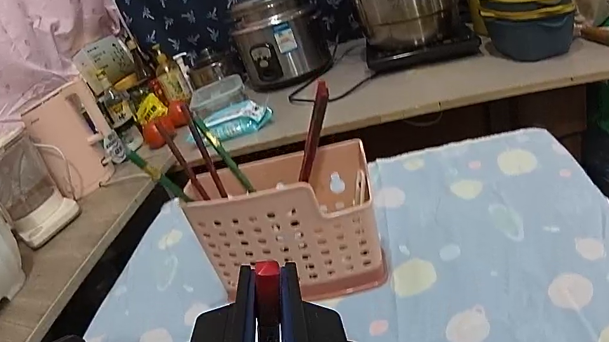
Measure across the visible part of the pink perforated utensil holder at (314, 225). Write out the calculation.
Actual size ≈ 17.9 cm
Opposite edges: (204, 249), (374, 211)
Size in pixels = √((374 − 204)² + (249 − 211)²) = 174 px
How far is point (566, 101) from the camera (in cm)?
67.7
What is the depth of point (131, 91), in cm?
115.9
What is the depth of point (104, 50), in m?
1.248
